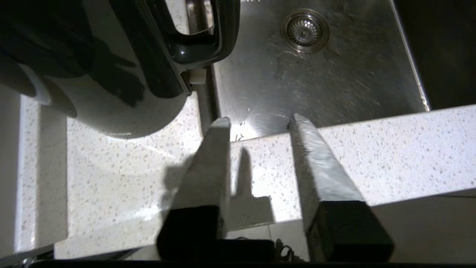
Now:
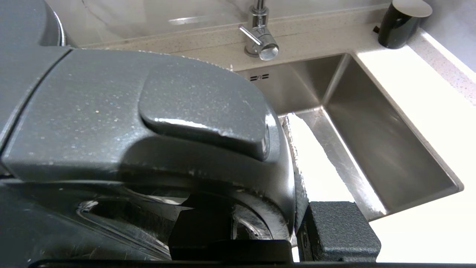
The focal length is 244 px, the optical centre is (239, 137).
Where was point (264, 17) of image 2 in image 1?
out of view
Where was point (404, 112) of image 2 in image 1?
out of view
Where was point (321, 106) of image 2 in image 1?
out of view
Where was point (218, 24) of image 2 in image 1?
out of view
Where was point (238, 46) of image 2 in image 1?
out of view
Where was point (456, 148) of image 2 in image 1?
out of view
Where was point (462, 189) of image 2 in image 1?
out of view
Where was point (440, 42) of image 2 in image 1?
out of view
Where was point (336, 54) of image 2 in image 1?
out of view
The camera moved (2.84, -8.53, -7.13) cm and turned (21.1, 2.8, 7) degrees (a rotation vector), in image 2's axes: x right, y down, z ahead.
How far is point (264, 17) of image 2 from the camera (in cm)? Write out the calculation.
Same point in image 1: out of view, so can't triangulate
Estimated depth ≈ 50.5 cm
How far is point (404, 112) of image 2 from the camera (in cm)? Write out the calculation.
Same point in image 1: out of view, so can't triangulate
Estimated depth ≈ 51.6 cm
